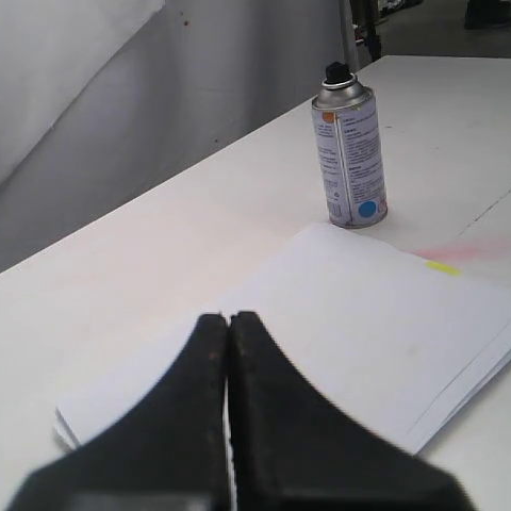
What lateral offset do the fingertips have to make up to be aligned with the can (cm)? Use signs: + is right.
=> +11.7
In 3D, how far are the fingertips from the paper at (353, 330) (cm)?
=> 31.3
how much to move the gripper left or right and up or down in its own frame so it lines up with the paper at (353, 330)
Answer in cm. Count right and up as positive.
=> (+10.0, -14.5)
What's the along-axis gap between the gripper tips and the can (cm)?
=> 38.7
